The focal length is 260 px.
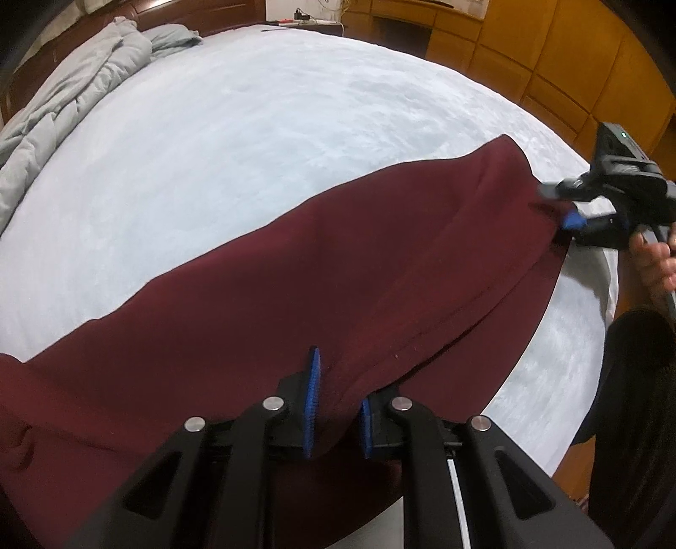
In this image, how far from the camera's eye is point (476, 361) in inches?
5.24

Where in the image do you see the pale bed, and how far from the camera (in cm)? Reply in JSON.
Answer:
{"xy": [262, 139], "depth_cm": 23.3}

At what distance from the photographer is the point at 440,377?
0.420ft

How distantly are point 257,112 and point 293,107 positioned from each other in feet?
0.15

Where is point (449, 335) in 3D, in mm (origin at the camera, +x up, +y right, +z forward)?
(-25, 61, 132)

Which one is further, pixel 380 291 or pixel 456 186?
pixel 456 186

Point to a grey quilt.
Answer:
[80, 85]

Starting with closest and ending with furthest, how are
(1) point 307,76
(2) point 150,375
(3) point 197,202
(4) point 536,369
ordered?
(2) point 150,375, (4) point 536,369, (3) point 197,202, (1) point 307,76

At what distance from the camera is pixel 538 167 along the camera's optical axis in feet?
0.84

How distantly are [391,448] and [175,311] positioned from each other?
0.458ft

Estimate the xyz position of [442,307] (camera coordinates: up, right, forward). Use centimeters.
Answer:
(-1.0, 5.7, 13.5)

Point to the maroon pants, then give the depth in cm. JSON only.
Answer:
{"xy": [338, 270], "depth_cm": 14.9}

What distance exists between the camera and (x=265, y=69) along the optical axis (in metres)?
0.38

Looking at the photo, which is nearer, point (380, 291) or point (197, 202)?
point (380, 291)

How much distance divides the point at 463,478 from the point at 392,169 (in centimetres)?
20.1

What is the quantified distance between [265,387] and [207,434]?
0.06 m

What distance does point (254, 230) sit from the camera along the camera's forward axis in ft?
0.55

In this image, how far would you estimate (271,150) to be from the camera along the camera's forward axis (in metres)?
0.22

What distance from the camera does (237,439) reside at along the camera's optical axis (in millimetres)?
58

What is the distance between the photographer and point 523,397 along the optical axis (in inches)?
5.67
